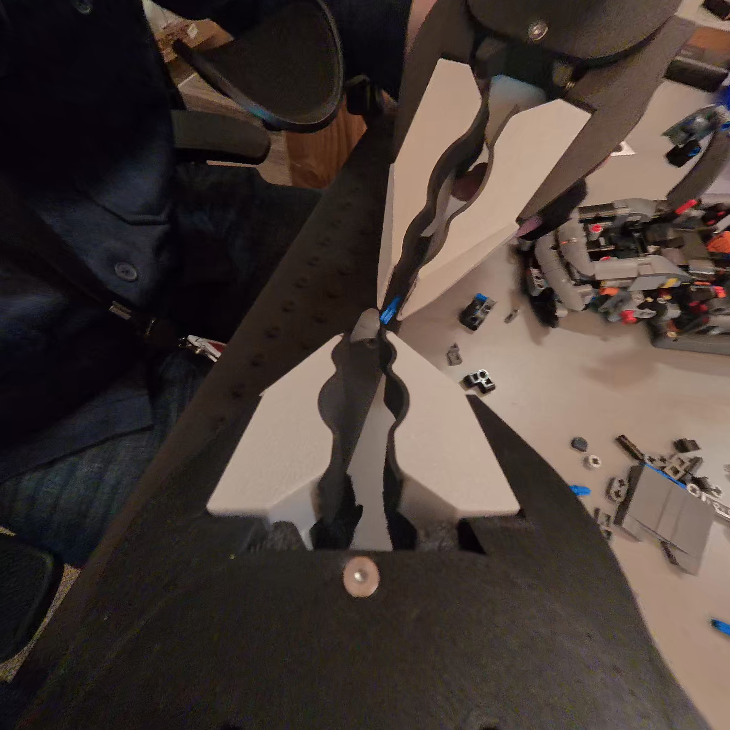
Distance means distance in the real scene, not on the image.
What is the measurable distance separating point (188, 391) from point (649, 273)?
394mm

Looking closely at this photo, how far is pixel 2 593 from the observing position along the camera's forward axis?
0.21 metres

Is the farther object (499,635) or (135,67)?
(135,67)

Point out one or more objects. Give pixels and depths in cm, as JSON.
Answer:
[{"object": "large part-built grey model", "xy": [631, 273], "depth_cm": 20.1}, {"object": "black connector", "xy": [480, 381], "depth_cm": 20.2}]

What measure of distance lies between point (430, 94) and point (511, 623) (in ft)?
0.56

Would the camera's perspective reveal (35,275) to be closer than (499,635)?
No

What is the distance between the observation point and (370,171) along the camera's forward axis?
0.886 feet

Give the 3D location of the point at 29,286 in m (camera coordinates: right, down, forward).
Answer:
(-0.192, -0.045, 0.176)

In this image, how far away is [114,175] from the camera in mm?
218

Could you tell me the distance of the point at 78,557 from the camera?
26.4 centimetres

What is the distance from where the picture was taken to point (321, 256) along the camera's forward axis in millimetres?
226

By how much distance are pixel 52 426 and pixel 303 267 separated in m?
0.25

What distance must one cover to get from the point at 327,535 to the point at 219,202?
410 millimetres

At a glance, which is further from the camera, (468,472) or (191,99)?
(191,99)

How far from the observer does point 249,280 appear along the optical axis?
39.9cm

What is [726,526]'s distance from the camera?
0.584 ft

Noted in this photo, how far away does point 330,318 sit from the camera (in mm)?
203

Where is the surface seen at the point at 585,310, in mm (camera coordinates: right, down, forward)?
(174, -43, 241)
